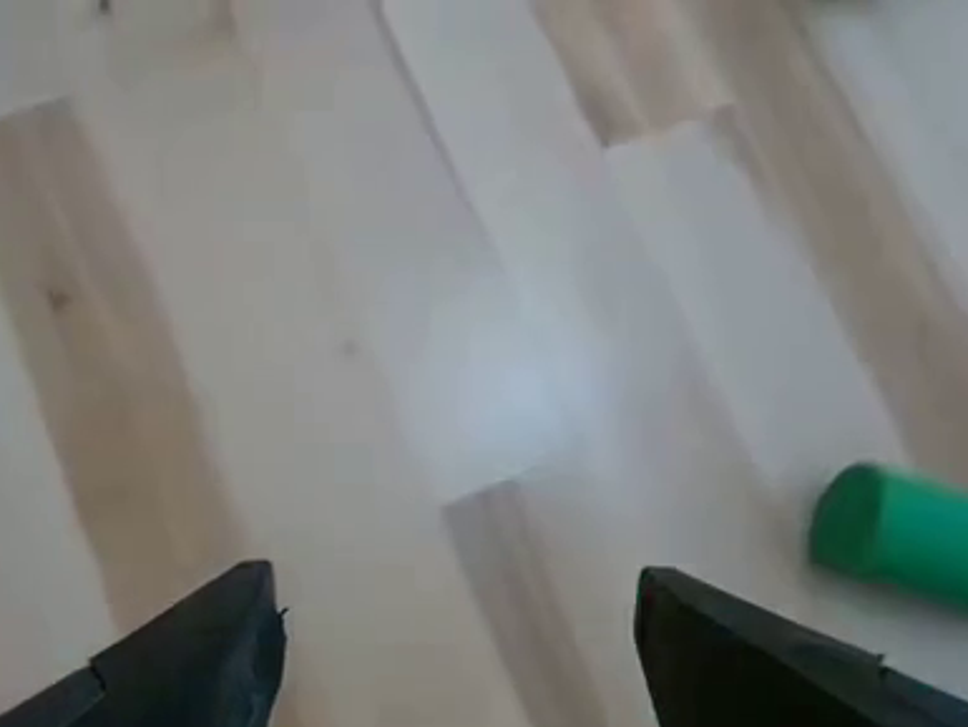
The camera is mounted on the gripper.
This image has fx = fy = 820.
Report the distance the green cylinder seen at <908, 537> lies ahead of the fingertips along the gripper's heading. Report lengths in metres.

0.083 m.

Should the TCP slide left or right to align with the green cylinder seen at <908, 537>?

Right.

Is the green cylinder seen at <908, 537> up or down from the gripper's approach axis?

Down.

